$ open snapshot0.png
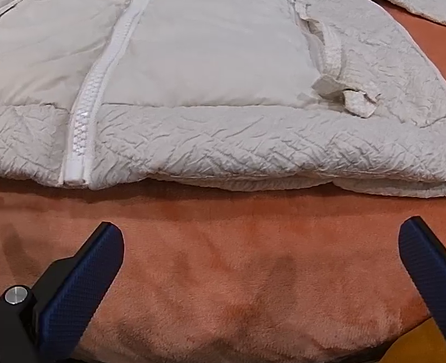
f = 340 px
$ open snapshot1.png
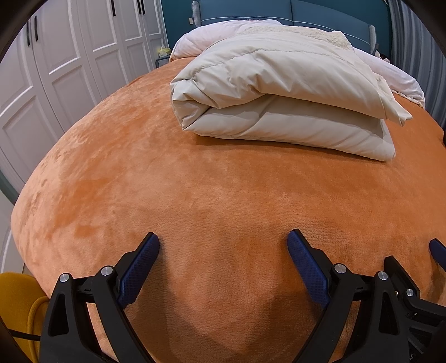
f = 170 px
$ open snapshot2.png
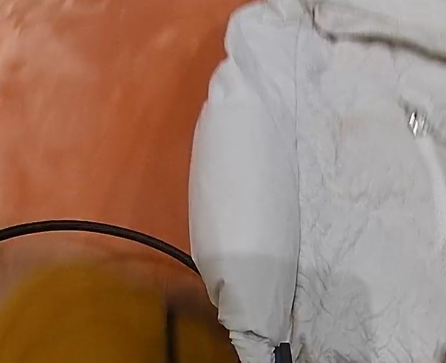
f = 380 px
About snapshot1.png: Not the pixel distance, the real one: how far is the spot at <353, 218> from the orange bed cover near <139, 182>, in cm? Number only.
21
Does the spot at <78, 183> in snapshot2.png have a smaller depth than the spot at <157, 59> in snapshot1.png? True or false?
True.
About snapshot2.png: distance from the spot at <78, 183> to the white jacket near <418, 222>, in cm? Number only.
20
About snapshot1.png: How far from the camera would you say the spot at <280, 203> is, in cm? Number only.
14
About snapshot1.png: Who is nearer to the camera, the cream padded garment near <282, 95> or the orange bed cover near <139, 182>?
cream padded garment
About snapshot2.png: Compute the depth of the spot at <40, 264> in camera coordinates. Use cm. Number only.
19
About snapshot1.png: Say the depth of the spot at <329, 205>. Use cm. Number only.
13
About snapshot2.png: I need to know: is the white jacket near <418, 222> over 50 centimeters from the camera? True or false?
False.
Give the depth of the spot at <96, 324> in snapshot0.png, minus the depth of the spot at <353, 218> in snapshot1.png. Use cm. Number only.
4
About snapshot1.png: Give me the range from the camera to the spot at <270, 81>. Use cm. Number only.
12
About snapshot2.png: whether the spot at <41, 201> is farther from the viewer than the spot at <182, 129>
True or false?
False.
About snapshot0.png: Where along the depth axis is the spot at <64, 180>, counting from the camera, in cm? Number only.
16
